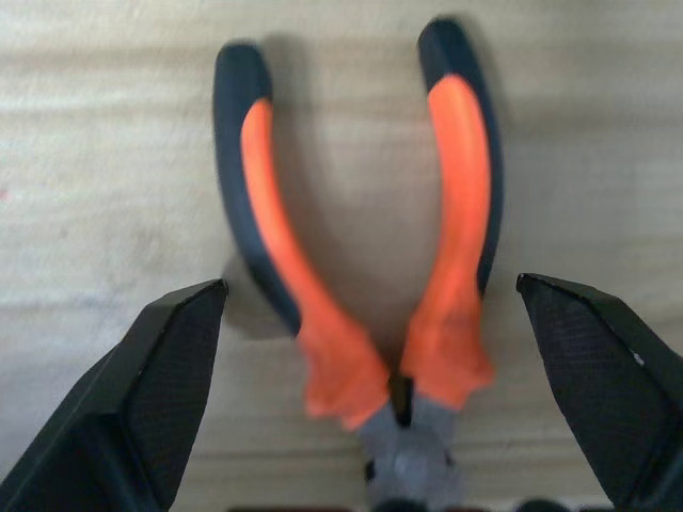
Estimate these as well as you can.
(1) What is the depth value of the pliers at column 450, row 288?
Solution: Its depth is about 9.5 centimetres.
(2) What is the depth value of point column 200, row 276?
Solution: Its depth is about 10.4 centimetres.
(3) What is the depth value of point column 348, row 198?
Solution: Its depth is about 10.4 centimetres.
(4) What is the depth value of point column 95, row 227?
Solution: Its depth is about 10.1 centimetres.
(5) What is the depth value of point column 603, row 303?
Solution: Its depth is about 7.6 centimetres.
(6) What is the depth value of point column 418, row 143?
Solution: Its depth is about 10.4 centimetres.
